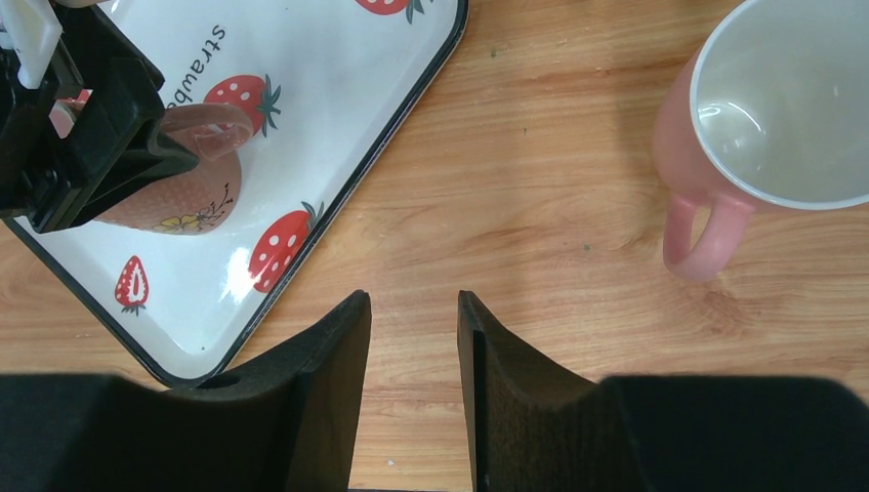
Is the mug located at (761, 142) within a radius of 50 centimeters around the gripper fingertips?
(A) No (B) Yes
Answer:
(B) Yes
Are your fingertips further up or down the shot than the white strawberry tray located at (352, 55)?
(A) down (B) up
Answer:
(A) down
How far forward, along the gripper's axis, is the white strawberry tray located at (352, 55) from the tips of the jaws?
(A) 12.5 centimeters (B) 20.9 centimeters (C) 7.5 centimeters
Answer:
(B) 20.9 centimeters
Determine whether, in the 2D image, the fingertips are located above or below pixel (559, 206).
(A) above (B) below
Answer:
(B) below
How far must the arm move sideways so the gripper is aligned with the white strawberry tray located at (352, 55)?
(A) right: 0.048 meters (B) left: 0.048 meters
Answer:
(B) left: 0.048 meters
